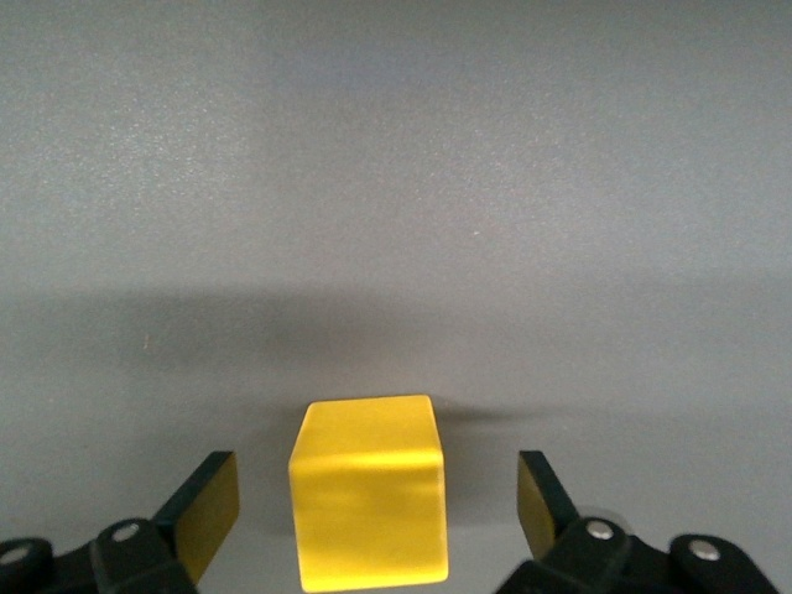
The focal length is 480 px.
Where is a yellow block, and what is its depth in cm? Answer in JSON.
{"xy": [366, 479], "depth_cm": 14.7}
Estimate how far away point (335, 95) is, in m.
0.180
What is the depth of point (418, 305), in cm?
19.4
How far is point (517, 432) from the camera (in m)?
0.205
